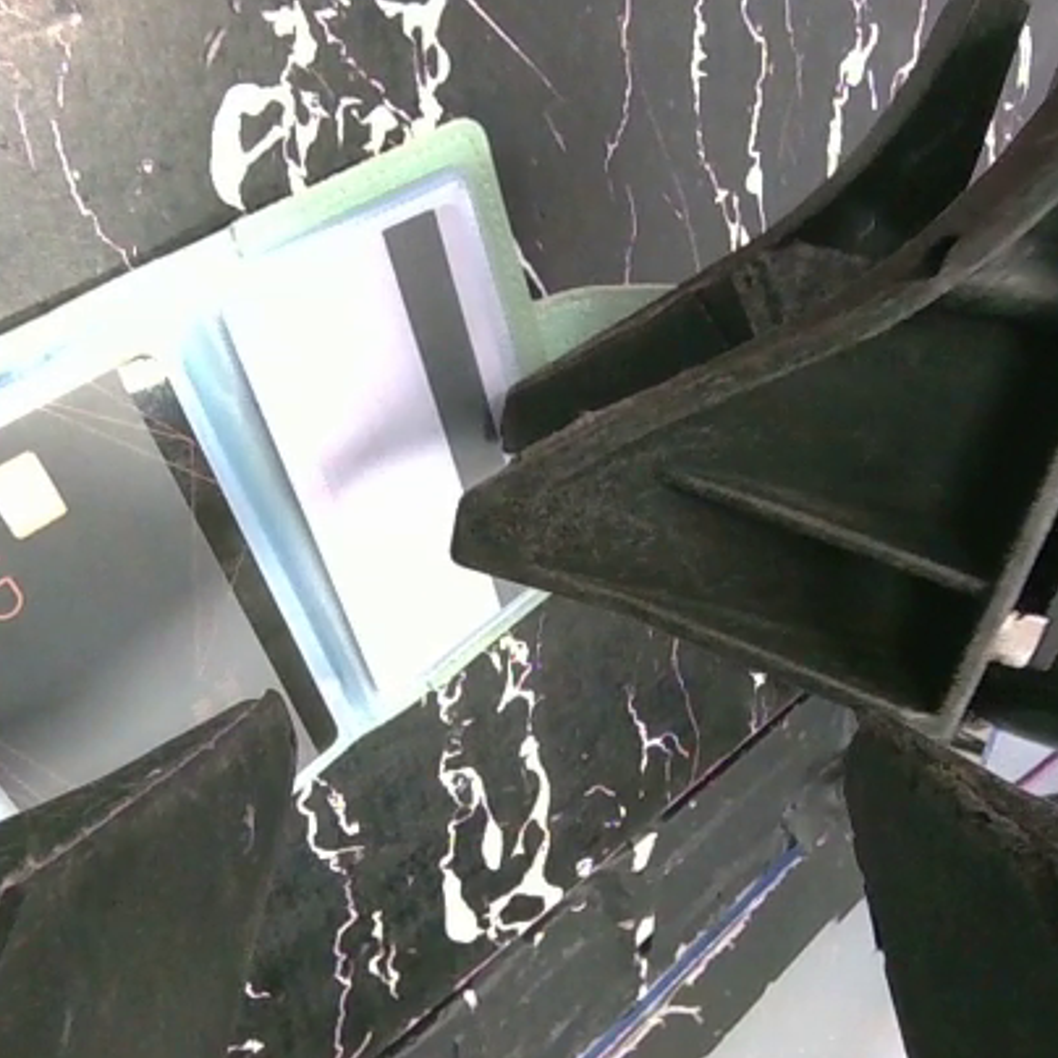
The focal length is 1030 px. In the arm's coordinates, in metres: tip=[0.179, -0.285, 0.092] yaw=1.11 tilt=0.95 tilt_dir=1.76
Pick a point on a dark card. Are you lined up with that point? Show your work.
Dark card: pixel (61, 580)
Where the gripper would land if lowered vertically: (301, 614)
Gap right in the image ≈ -0.041 m
Gap up in the image ≈ 0.018 m
Image right, in the arm's axes = (cos(yaw), sin(yaw)) = (cos(1.11), sin(1.11)) = (0.445, 0.896)
Image up, in the arm's axes = (-sin(yaw), cos(yaw)) = (-0.896, 0.445)
Move = gap right × image right + gap up × image up = -0.041 × (0.445, 0.896) + 0.018 × (-0.896, 0.445) = (-0.034, -0.029) m
New position = tip + move = (0.179, -0.285) + (-0.034, -0.029) = (0.145, -0.314) m
Distance to move = √((-0.034)² + (-0.029)²) = 0.045 m
Lined up (within 0.02 m)? 0.045 ≥ 0.02, so no
